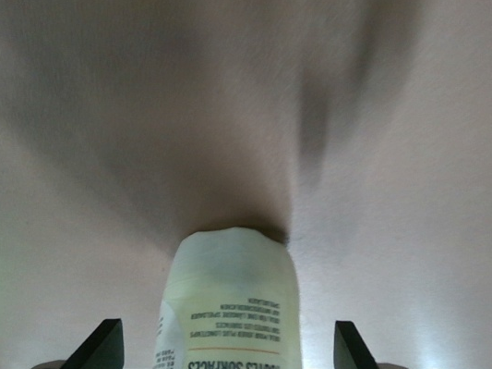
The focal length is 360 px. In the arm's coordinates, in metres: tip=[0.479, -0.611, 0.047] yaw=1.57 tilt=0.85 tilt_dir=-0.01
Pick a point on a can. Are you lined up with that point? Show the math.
Can: at (230, 330)
Going straight down, the gripper lands at: (231, 233)
Error right in the picture ≈ 0.002 m
Error up in the picture ≈ 0.019 m (measured parallel to the ground, though from here the point appears below the landing spot)
Picture right, in the arm's axes = (cos(yaw), sin(yaw)) = (cos(1.57), sin(1.57)) = (0.001, 1.000)
Picture up, in the arm's axes = (-sin(yaw), cos(yaw)) = (-1.000, 0.001)
Move = error right × picture right + error up × picture up = 0.002 × (0.001, 1.000) + 0.019 × (-1.000, 0.001) = (-0.019, 0.002) m
New position = tip + move = (0.479, -0.611) + (-0.019, 0.002) = (0.460, -0.609) m
Length of the move = √((-0.019)² + 0.002²) = 0.019 m
Lined up (within 0.02 m)? 0.019 < 0.02, so yes
